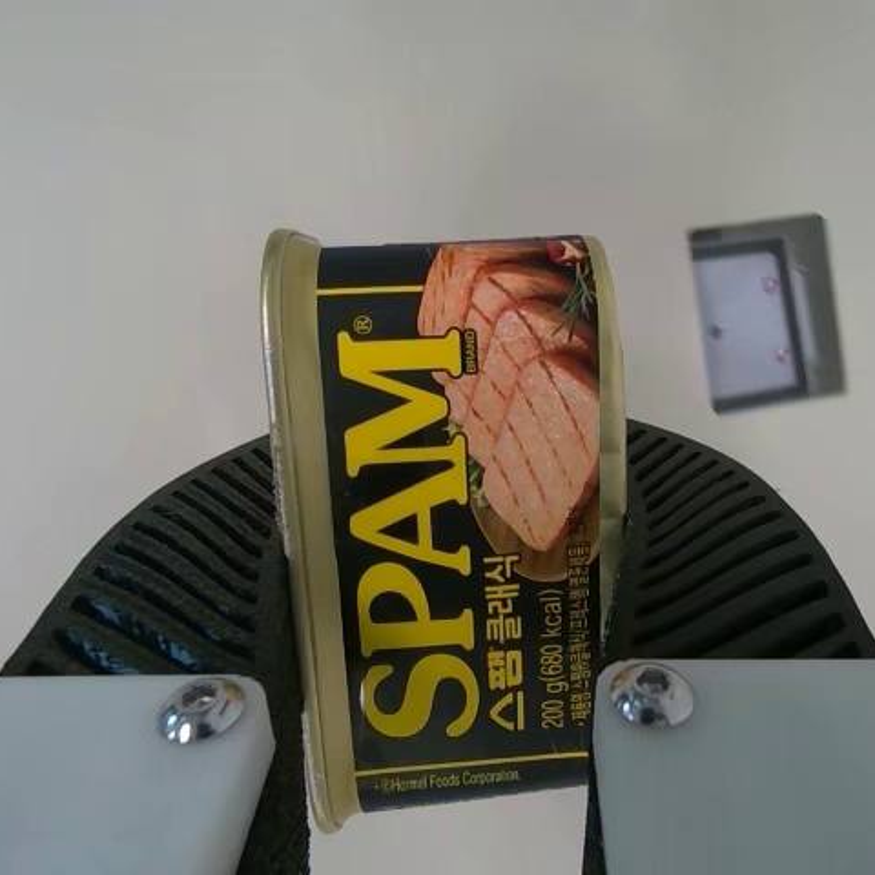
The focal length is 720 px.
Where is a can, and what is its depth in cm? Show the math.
Position in the image: (462, 513)
Opposite edges: (435, 245), (474, 797)
Size in pixels = √((474 - 435)² + (797 - 245)²) = 553 px
Actual size ≈ 7.6 cm
Depth = focal length · actual size / size in pixels = 720 · 7.6 / 553 = 9.9 cm
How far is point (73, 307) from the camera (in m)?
0.194
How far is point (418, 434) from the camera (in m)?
0.092
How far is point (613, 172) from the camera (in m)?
0.226
